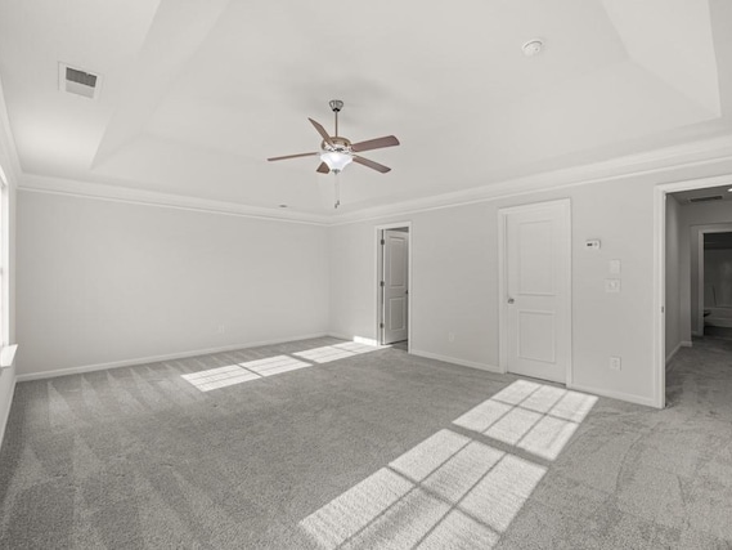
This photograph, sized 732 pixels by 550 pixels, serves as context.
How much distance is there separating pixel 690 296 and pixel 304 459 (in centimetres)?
748

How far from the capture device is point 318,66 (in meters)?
2.70

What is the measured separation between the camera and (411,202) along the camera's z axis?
5.65 meters

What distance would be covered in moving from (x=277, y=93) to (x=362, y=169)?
6.89ft

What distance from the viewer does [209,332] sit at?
5.73 m

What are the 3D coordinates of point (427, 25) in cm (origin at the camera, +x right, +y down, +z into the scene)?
(39, -156, 225)

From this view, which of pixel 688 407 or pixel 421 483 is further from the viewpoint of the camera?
pixel 688 407

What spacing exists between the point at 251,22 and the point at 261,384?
3503mm

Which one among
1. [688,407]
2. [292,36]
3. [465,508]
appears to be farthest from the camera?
[688,407]

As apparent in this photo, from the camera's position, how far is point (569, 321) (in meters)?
4.10

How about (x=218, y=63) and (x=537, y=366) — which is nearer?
(x=218, y=63)

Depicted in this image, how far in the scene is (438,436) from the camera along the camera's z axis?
9.49 feet

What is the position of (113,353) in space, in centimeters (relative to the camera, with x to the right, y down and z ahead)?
(-340, 106, 485)

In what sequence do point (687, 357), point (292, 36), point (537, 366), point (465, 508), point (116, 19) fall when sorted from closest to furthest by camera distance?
point (116, 19) → point (465, 508) → point (292, 36) → point (537, 366) → point (687, 357)

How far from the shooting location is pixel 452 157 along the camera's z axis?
419 centimetres

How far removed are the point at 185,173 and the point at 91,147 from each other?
1.26 m

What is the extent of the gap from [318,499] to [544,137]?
3552 mm

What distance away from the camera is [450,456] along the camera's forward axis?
2.58 meters

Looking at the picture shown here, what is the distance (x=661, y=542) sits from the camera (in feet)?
5.73

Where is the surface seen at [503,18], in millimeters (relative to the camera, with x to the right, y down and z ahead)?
(838, -1558, 2193)

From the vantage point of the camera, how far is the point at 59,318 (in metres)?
4.45

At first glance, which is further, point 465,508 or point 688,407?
point 688,407

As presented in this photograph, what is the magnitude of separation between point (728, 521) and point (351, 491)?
6.58ft
